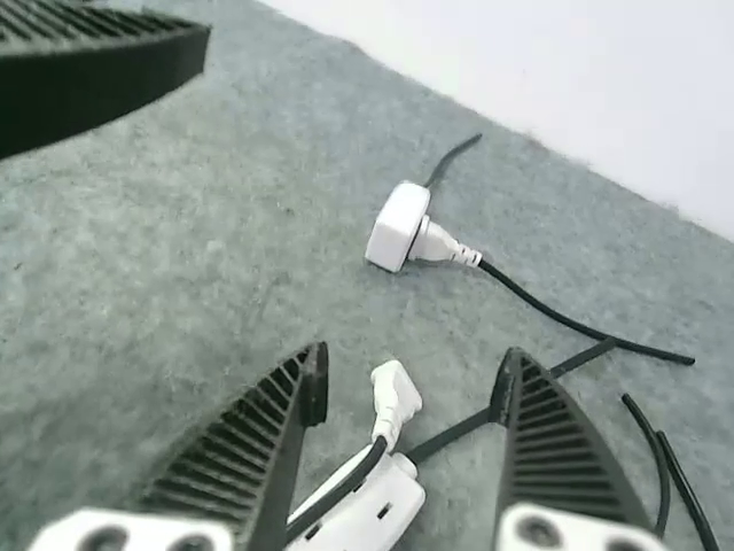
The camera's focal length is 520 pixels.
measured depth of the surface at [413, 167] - 35.6 cm
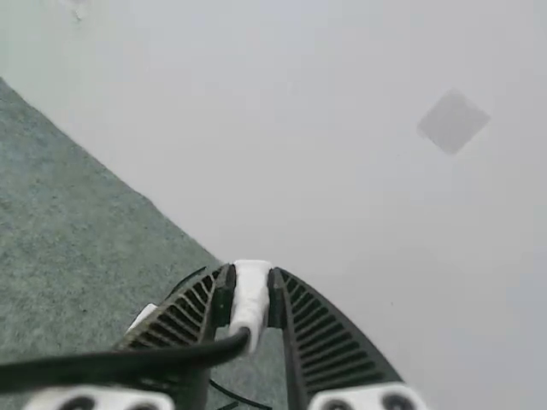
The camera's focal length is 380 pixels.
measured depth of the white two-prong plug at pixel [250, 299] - 11.6 cm
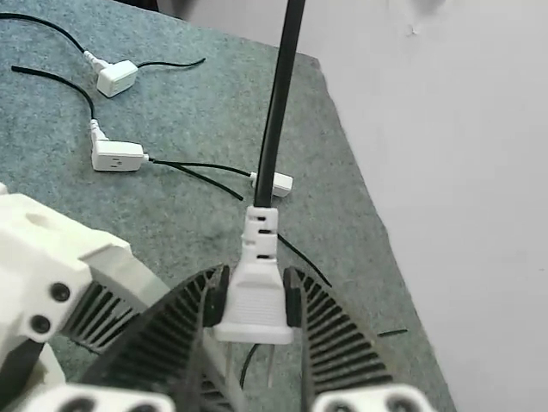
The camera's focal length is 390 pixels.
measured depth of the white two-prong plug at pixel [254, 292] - 12.9 cm
